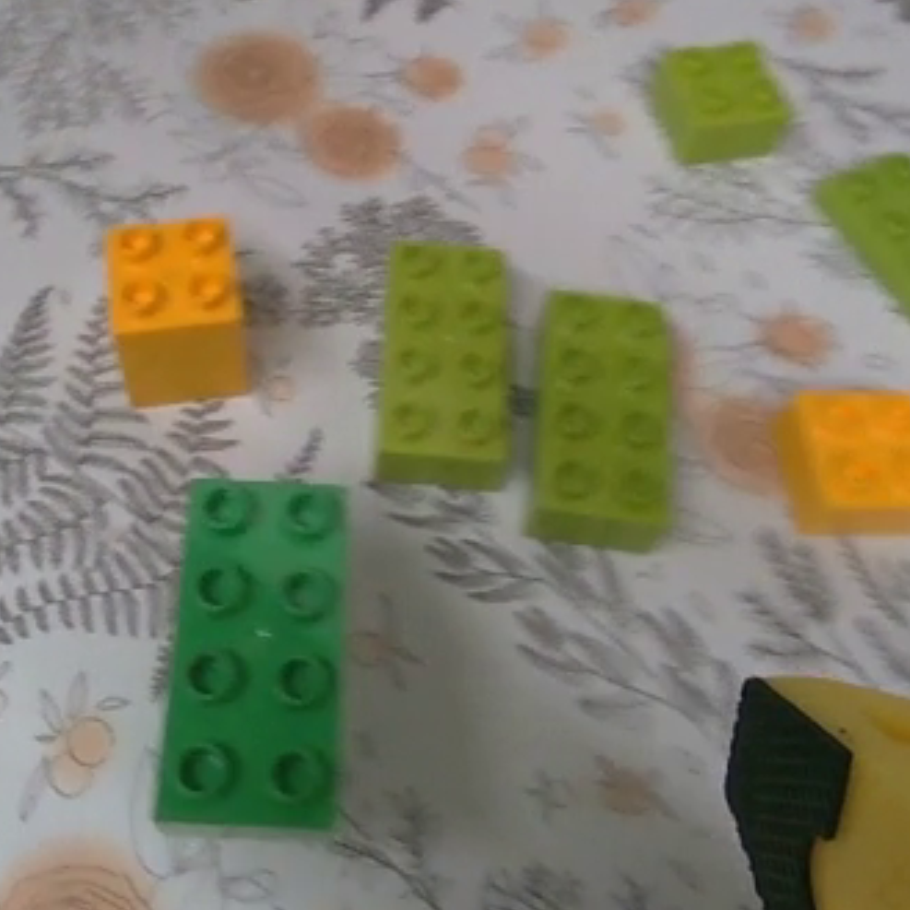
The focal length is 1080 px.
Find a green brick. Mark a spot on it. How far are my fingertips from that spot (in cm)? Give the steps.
Where the fingertips would meet: at (334, 734), depth ≈ 9.3 cm
Green brick: at (261, 651), depth ≈ 19.7 cm
Forward = object depth - fingertip depth = 19.7 - 9.3 = 10.4 cm
Right of the fingertips ≈ -1.2 cm
Down from the fingertips ≈ 2.4 cm
Total distance = sqrt(forward^2 + right^2 + down^2) = sqrt(10.4^2 + (-1.2)^2 + 2.4^2) = 10.7 cm
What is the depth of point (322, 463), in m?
0.28
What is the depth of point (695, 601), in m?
0.26
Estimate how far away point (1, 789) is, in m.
0.24
